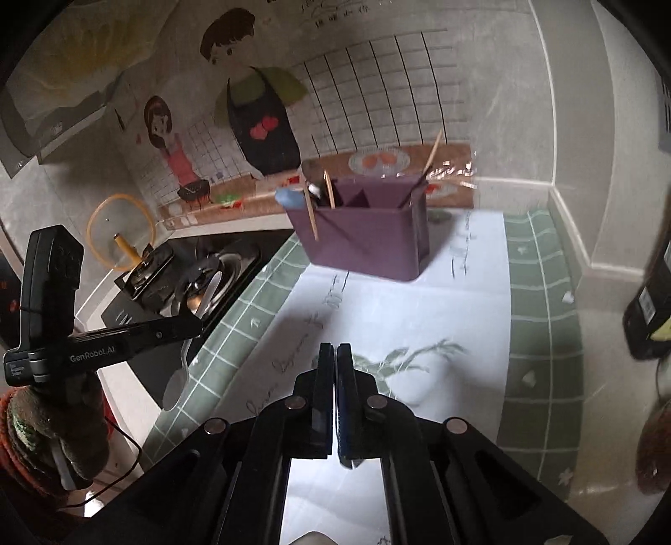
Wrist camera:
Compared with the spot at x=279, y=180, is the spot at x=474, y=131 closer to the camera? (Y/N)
Y

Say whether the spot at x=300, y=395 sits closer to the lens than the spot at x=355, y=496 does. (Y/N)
Y

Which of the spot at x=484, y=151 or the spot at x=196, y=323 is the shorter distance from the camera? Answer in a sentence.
Depth-wise, of the spot at x=484, y=151 and the spot at x=196, y=323, the nearer is the spot at x=196, y=323.

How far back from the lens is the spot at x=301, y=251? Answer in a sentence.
The spot at x=301, y=251 has a depth from the camera of 44.2 cm.

